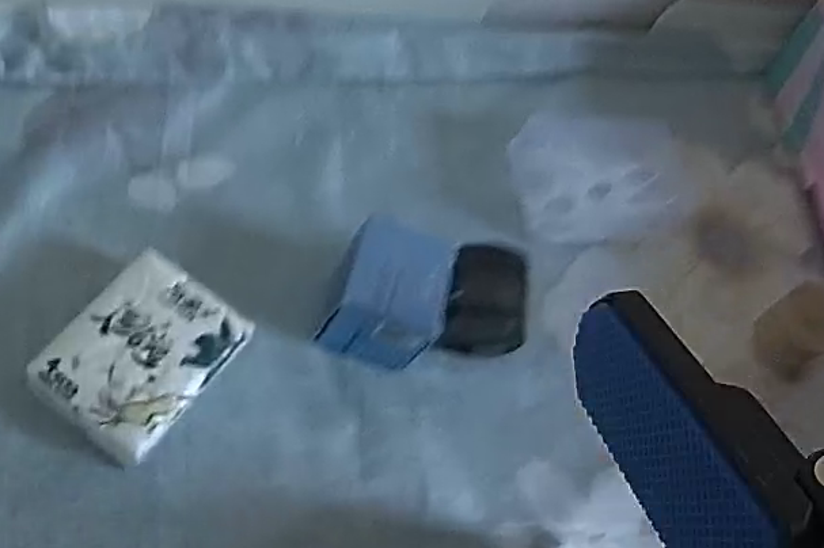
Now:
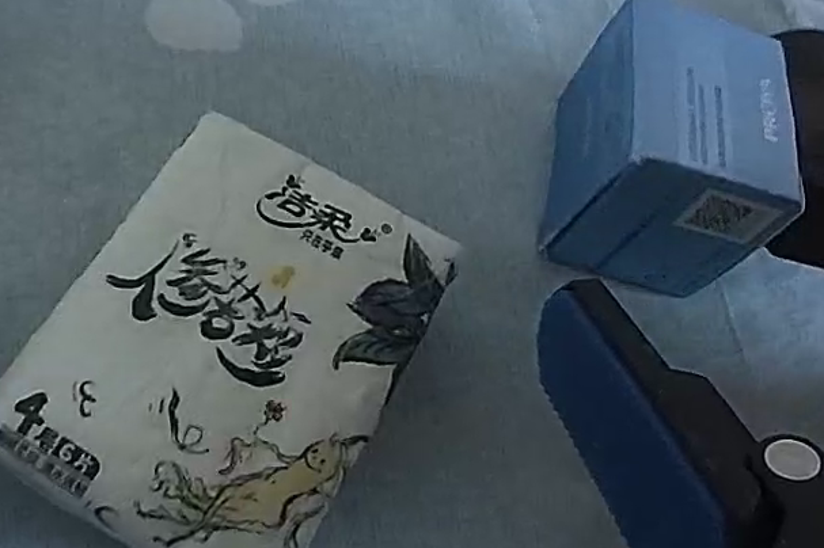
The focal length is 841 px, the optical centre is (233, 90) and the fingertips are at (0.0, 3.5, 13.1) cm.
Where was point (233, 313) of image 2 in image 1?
[141, 336]
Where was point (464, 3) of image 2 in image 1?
[303, 197]
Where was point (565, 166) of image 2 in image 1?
[328, 293]
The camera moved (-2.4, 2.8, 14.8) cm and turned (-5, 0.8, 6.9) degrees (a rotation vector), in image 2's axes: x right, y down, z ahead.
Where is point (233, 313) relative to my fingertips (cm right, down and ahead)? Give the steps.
Match in image 1: (141, 336)
Lens distortion: too large to triangulate
Estimated depth ≈ 11.2 cm
Right of the camera = (x − centre x) × depth ÷ focal length = (233 − 233) × 11.2 ÷ 841 = 0.0 cm
Down from the camera = (y − centre y) × depth ÷ focal length = (313 − 90) × 11.2 ÷ 841 = 3.0 cm
Offset = (right, down, depth) − fingertips = (0.0, 3.0, 11.2) − (0.0, 3.5, 13.1) = (0.0, -0.5, -1.9) cm
Would the fingertips close on that exact spot? yes
